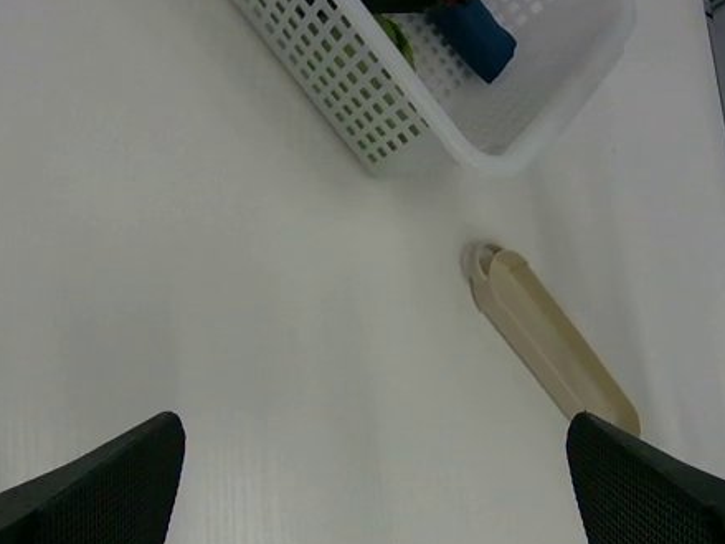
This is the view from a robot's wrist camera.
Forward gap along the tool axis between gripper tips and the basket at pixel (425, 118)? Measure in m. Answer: Roughly 0.22 metres
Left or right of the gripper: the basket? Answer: Right
